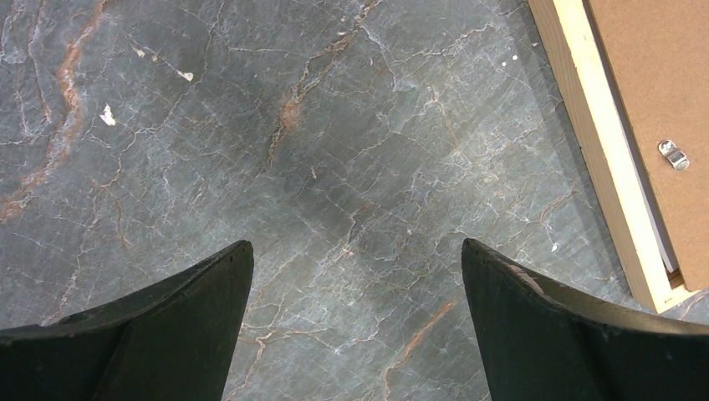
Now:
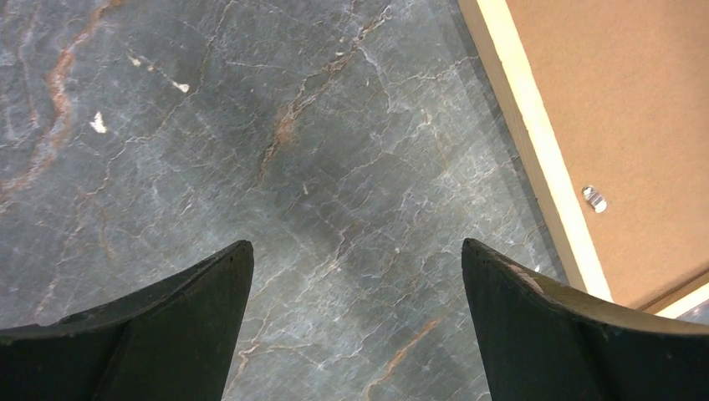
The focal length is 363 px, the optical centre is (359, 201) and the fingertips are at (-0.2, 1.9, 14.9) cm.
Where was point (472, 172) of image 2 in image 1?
[483, 149]
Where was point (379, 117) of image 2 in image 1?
[384, 96]
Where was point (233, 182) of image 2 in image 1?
[242, 169]
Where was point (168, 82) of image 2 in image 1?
[172, 71]
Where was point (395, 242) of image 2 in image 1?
[406, 224]
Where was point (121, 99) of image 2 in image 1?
[128, 91]
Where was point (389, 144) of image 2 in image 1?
[396, 124]
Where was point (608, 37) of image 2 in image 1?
out of view
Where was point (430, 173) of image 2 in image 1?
[439, 152]
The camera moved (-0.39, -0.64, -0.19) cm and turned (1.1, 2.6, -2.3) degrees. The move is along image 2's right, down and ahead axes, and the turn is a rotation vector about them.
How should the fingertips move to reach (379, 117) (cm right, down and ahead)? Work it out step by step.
Same point in image 1: (384, 96)
Lens distortion: small, but there's too little parallax to triangulate reliably
Depth ≈ 21.1 cm
Right of the camera = (x - centre x) · depth / focal length = (379 - 359) · 21.1 / 363 = 1.2 cm
Down from the camera = (y - centre y) · depth / focal length = (117 - 201) · 21.1 / 363 = -4.9 cm
Offset = (right, down, depth) - fingertips = (1.2, -4.9, 21.1) - (-0.2, 1.9, 14.9) = (1.4, -6.8, 6.2) cm
If I closed now, would that point be between the fingertips? no
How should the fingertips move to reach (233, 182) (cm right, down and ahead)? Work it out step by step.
Same point in image 1: (242, 169)
Lens distortion: small
Without the rotation = (242, 169) rotated by (-1.1, -2.6, 2.3) degrees = (225, 170)
Shift in y = 170 - 182 = -12 px
Pixels from centre = 170 - 201 = -31 px
Depth = (focal length · move down - pixels from centre · move ahead) / shift = (363 · (-0.64) - (-31) · (-0.19)) / (-12) = (-232.32 - 5.89) / (-12) = -238.21 / (-12) = 19.9 cm
Right of the camera = (x - centre x) · depth / focal length = (233 - 359) · 19.9 / 363 = -6.9 cm
Down from the camera = (y - centre y) · depth / focal length = (182 - 201) · 19.9 / 363 = -1.0 cm
Offset = (right, down, depth) - fingertips = (-6.9, -1.0, 19.9) - (-0.2, 1.9, 14.9) = (-6.7, -2.9, 5.0) cm
If I closed now, would that point be between the fingertips? no
